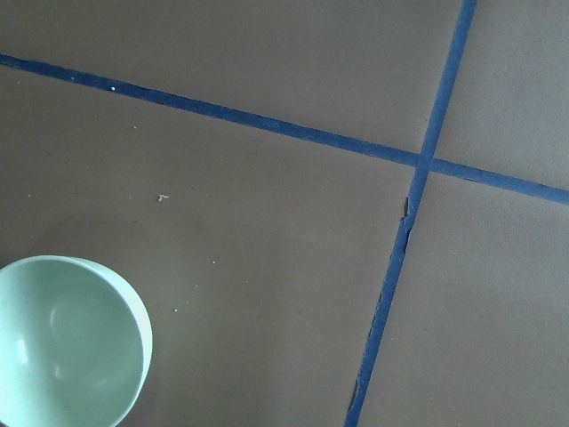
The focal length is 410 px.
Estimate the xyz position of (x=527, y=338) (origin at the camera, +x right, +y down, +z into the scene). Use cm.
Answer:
(18.4, 9.6, 31.2)

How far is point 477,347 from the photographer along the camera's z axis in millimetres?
315

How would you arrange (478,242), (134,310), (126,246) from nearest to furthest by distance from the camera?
1. (134,310)
2. (478,242)
3. (126,246)

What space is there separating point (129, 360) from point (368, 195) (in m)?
0.227

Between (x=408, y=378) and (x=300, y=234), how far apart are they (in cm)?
14.0

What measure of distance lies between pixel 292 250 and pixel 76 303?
0.178 meters

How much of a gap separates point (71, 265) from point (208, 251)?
101mm

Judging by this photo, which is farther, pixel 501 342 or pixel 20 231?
pixel 20 231

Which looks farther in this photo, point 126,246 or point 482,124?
point 126,246

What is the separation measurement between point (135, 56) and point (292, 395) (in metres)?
0.296

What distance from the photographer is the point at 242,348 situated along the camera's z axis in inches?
13.00

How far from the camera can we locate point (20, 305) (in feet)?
1.016

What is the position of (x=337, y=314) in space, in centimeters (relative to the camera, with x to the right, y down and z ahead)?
(4.1, 8.0, 32.2)

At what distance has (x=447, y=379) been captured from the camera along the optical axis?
31.9 centimetres

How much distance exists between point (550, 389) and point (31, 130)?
45.8 cm

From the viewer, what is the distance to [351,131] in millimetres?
313

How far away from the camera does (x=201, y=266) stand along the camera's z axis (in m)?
0.329

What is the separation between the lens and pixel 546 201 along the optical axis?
30.6cm

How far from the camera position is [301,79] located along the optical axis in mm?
314

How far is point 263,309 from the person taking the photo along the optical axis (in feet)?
1.072

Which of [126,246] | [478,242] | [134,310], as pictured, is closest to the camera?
[134,310]

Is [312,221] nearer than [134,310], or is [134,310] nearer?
[134,310]

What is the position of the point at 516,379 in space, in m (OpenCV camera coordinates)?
(0.177, 0.128, 0.315)
